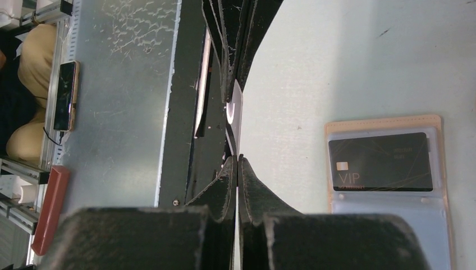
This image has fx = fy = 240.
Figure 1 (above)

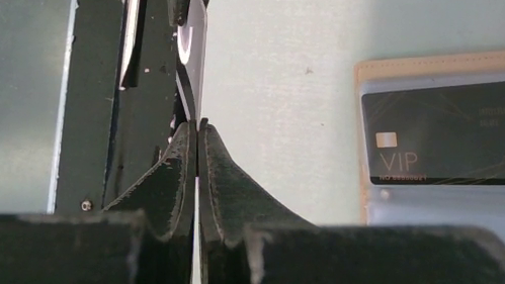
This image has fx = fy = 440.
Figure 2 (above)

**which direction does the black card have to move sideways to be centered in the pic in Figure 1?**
left

